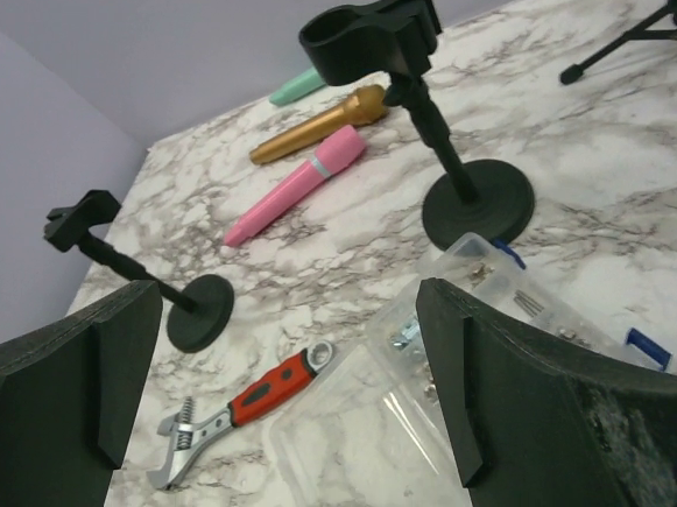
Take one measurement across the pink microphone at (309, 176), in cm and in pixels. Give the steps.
Actual size ≈ 22.5 cm
Edge pixels: (236, 245), (356, 134)
Apparent size = √((356 − 236)² + (245 − 134)²) = 163 px
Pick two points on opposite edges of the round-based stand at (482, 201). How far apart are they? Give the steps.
Actual size ≈ 10.7 cm
Edge pixels: (423, 208), (533, 196)
Apparent size = √((533 − 423)² + (208 − 196)²) = 111 px
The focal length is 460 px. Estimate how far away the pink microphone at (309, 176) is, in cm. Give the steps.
Distance = focal length × actual size ÷ apparent size = 460 × 22.5 ÷ 163 = 63.5 cm
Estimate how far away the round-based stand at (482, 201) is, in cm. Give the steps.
Distance = focal length × actual size ÷ apparent size = 460 × 10.7 ÷ 111 = 44.3 cm
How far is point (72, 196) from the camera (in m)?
0.924
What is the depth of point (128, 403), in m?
0.121
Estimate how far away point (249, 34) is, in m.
0.762
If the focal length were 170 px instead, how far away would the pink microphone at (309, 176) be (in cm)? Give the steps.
Distance = focal length × actual size ÷ apparent size = 170 × 22.5 ÷ 163 = 23.5 cm
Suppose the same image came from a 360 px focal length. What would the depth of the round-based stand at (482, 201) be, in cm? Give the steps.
Distance = focal length × actual size ÷ apparent size = 360 × 10.7 ÷ 111 = 34.7 cm
